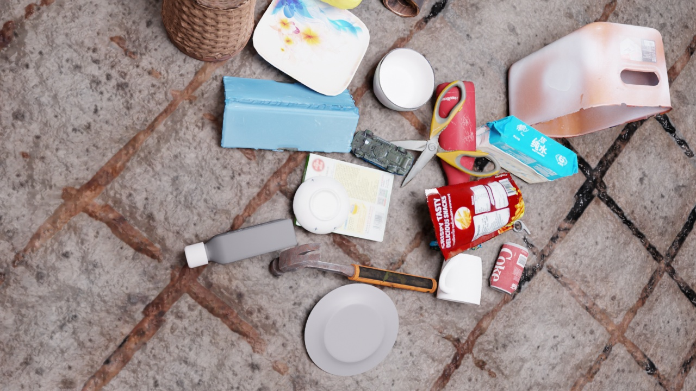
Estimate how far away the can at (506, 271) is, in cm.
100.9
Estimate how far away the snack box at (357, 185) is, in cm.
91.7
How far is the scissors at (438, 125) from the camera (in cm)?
93.0
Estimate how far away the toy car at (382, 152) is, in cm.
92.9
